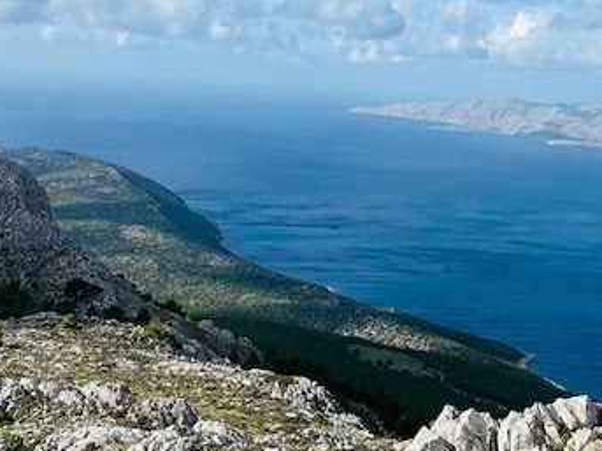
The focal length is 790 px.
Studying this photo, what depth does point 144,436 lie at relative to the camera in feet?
95.9

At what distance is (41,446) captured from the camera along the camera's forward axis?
3010 cm

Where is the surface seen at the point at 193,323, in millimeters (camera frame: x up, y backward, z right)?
(-9026, -75868, -9782)

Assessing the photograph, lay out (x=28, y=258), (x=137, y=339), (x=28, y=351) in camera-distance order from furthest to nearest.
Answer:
(x=28, y=258) > (x=137, y=339) > (x=28, y=351)

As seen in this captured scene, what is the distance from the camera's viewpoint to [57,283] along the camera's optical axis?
79628 millimetres

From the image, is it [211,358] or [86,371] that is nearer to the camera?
[86,371]

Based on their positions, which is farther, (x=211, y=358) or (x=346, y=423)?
(x=211, y=358)

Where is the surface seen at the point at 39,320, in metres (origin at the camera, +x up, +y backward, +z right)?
(-6.37, -56.68, -17.77)

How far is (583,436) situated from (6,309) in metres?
53.7

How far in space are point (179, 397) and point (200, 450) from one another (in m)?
9.59

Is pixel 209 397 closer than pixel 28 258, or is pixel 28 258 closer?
pixel 209 397

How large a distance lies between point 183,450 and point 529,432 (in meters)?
11.5

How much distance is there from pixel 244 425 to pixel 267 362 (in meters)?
35.2

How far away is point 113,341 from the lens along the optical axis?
4922 centimetres

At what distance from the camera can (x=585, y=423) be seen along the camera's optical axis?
21.6 metres

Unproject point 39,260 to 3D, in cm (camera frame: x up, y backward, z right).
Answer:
(-335, -8269, -2611)

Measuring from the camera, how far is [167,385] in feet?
128

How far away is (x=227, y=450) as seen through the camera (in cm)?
2729

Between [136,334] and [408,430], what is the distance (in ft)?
62.5

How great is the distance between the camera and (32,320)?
186 feet

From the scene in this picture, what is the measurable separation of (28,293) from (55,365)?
40538 millimetres

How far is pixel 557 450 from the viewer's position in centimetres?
2064

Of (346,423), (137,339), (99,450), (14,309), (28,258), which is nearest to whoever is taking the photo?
(99,450)
